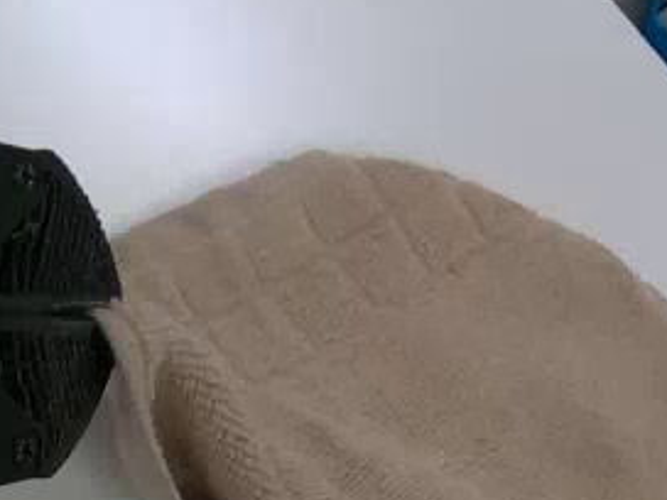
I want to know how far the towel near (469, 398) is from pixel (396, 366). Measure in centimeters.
3.1 cm
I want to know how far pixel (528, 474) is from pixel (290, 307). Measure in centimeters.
10.7 cm
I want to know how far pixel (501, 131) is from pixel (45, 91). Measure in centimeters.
20.6 cm
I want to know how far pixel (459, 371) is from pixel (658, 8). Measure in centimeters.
187.0 cm
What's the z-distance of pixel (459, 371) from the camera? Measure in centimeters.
35.7 cm
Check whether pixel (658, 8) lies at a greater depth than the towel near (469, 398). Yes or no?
Yes
